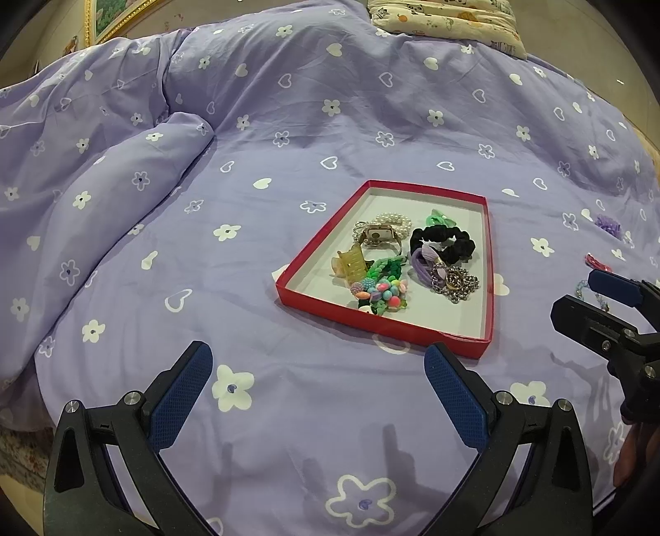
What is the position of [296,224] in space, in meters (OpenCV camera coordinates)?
(-0.032, -0.069, 0.370)

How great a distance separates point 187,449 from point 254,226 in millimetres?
312

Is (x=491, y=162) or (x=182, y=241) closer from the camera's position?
(x=182, y=241)

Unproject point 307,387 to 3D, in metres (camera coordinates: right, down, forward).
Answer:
(-0.009, 0.092, 0.187)

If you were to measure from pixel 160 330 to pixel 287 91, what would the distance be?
1.833 feet

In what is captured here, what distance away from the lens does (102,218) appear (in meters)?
0.344

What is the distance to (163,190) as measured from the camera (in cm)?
48.5

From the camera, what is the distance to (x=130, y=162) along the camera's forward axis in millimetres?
400

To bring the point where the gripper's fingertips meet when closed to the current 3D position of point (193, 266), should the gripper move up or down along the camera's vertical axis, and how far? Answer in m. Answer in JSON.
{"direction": "up", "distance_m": 0.041}

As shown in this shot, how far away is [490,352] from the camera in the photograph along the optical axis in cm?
17.8

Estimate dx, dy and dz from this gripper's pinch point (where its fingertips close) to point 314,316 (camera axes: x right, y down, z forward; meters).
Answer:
(-0.004, 0.009, 0.117)

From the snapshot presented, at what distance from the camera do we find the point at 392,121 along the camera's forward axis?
476mm

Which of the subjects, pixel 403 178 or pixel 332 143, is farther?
pixel 332 143

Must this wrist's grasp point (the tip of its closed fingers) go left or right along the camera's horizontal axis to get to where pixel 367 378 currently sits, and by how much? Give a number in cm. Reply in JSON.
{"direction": "right", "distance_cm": 3.9}

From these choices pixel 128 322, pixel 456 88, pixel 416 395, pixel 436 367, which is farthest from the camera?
pixel 456 88

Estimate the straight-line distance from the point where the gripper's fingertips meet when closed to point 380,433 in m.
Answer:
0.092

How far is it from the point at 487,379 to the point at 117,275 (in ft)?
1.632

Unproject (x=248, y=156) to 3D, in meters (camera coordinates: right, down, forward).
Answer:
(-0.163, -0.268, 0.540)

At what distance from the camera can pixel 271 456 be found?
0.147 meters

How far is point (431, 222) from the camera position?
32.6cm

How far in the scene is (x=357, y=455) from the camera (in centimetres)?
13.9

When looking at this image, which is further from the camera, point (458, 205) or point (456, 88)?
point (456, 88)

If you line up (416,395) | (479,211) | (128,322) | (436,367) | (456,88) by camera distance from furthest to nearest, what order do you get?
(456,88) > (479,211) > (128,322) > (416,395) > (436,367)

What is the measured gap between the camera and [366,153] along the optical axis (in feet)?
1.562

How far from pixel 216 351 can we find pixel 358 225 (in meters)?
0.247

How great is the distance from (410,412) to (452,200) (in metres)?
0.345

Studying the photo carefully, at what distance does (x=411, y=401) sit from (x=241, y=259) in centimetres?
26.1
